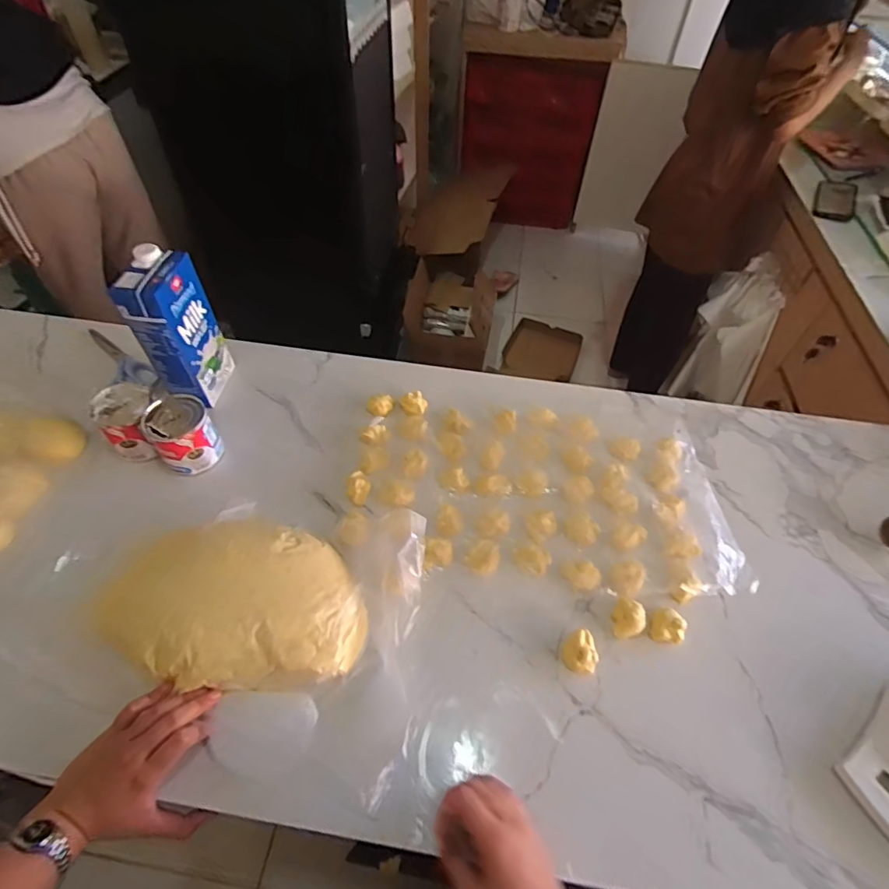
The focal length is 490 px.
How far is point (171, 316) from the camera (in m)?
0.646
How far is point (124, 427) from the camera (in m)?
0.622
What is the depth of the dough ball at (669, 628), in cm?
54.1
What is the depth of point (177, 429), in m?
0.616
